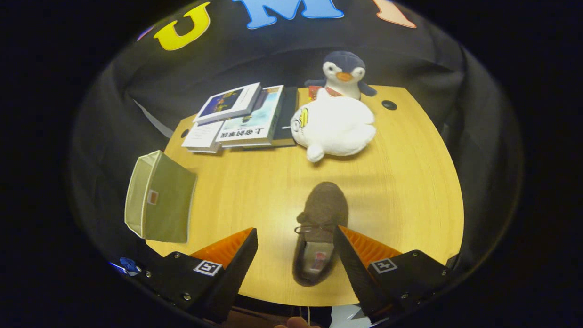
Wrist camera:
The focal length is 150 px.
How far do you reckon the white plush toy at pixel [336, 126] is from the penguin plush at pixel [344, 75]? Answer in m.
0.142 meters.
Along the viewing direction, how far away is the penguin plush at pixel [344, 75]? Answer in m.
0.270 meters.
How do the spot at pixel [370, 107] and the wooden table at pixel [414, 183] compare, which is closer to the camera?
The wooden table at pixel [414, 183].
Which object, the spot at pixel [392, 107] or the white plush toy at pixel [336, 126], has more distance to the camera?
The spot at pixel [392, 107].
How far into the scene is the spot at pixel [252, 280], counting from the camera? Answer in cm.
24.8 centimeters.
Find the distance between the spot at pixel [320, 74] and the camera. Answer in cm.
51.0 centimeters.
